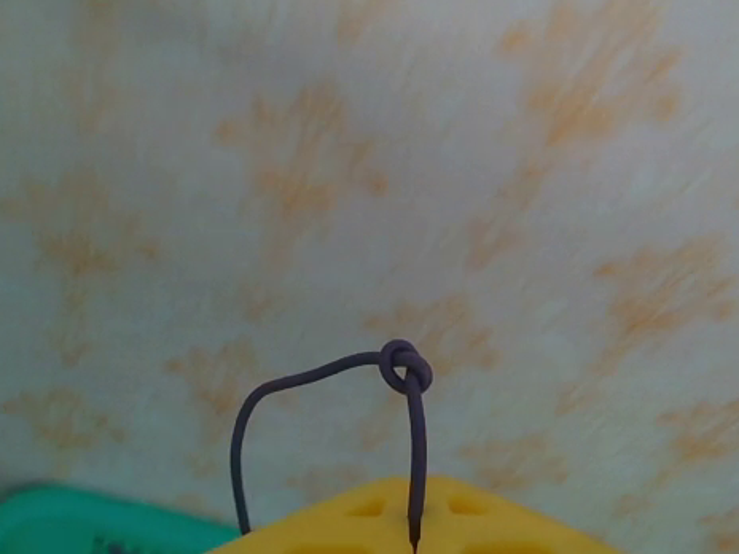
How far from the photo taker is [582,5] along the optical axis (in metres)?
0.172

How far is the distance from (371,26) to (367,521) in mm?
147

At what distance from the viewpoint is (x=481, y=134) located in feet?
0.654

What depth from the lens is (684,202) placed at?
207 mm

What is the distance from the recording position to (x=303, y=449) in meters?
0.312

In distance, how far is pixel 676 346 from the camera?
248mm

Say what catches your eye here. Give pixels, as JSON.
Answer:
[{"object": "dark purple cable", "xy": [418, 441]}]

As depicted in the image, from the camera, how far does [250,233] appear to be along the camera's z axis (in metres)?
0.232

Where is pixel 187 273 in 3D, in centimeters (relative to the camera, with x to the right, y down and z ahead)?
(-7.0, -0.2, 24.7)

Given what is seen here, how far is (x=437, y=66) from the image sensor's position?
0.613 feet

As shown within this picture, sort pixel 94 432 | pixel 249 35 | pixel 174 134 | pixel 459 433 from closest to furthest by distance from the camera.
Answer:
pixel 249 35, pixel 174 134, pixel 459 433, pixel 94 432

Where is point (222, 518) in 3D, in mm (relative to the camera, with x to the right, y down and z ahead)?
(-83, 136, 357)

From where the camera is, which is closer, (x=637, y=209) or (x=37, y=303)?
(x=637, y=209)

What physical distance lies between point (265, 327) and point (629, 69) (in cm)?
16.7

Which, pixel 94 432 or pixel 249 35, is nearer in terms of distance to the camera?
pixel 249 35

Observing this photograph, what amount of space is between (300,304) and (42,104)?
0.112m

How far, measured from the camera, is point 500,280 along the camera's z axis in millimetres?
235

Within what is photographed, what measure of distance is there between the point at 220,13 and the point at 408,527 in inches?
6.29
